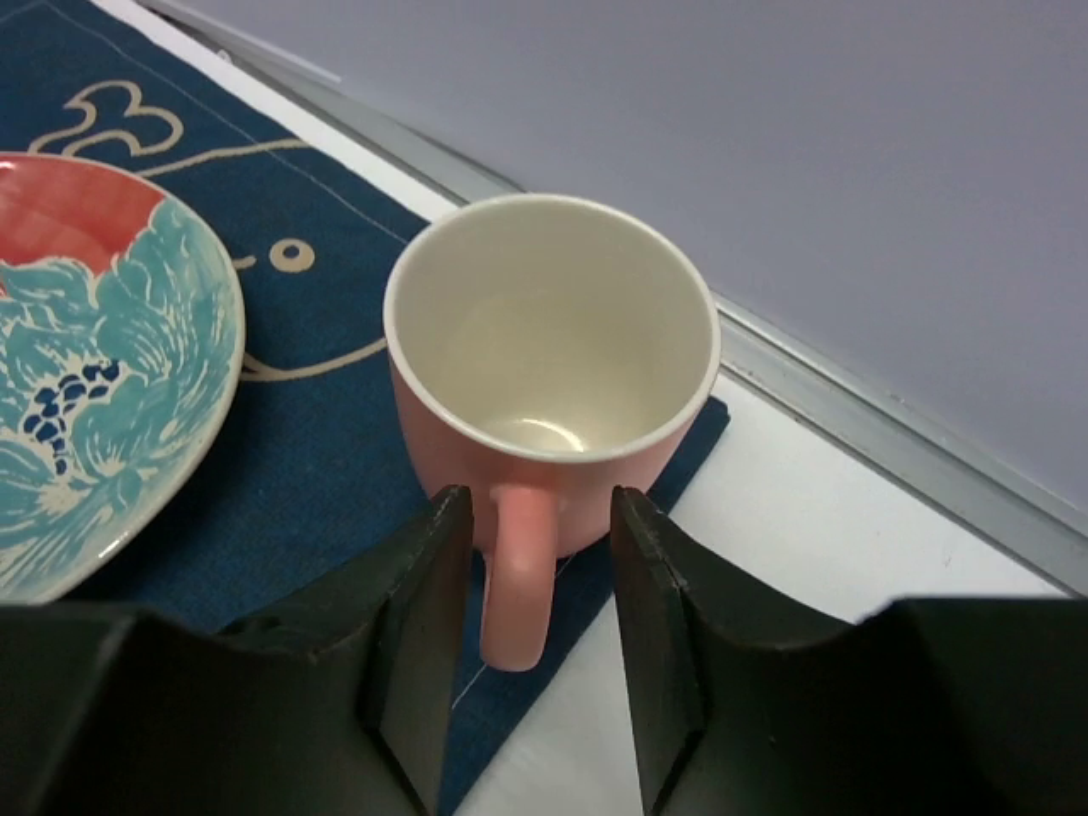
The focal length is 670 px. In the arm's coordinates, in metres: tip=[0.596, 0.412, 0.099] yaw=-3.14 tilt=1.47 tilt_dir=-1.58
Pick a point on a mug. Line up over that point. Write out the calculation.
Mug: at (544, 376)
Spot straight below the gripper: (538, 499)
Error right in the image ≈ 0.006 m
Error up in the image ≈ 0.062 m
Image right, in the arm's axes = (cos(yaw), sin(yaw)) = (cos(-3.14), sin(-3.14)) = (-1.000, -0.002)
Image up, in the arm's axes = (-sin(yaw), cos(yaw)) = (0.002, -1.000)
Move = error right × image right + error up × image up = 0.006 × (-1.000, -0.002) + 0.062 × (0.002, -1.000) = (-0.006, -0.062) m
Target = tip + move = (0.596, 0.412) + (-0.006, -0.062) = (0.590, 0.350) m
Distance to move = √((-0.006)² + (-0.062)²) = 0.062 m
Lined up before the move (within 0.02 m)? 0.062 ≥ 0.02, so no
